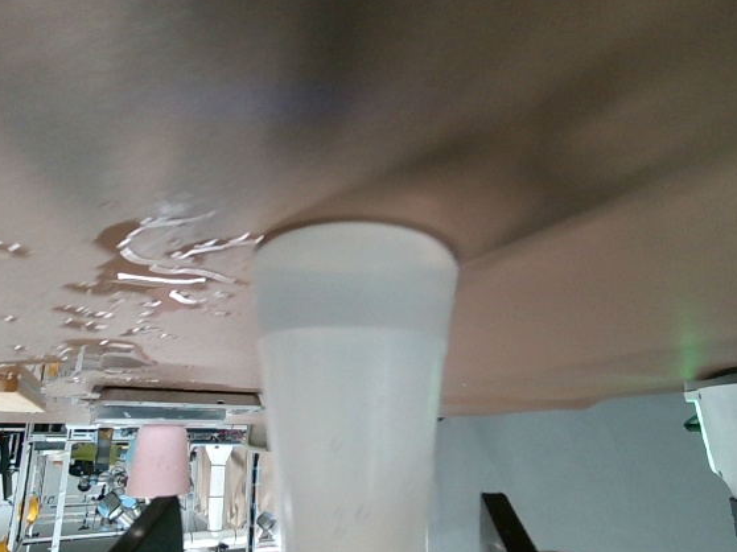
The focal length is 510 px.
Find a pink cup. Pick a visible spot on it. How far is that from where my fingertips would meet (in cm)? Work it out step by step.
Where the fingertips would meet: pixel (332, 501), depth ≈ 16.4 cm
Pink cup: pixel (157, 462), depth ≈ 60.7 cm
Forward = object depth - fingertip depth = 60.7 - 16.4 = 44.3 cm
Right of the fingertips ≈ -23.8 cm
Down from the fingertips ≈ 11.7 cm
Straight-line distance = √(forward² + right² + down²) = √(44.3² + (-23.8)² + 11.7²) = 51.6 cm
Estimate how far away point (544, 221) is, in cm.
14.9
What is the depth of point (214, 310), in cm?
25.0
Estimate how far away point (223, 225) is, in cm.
15.1
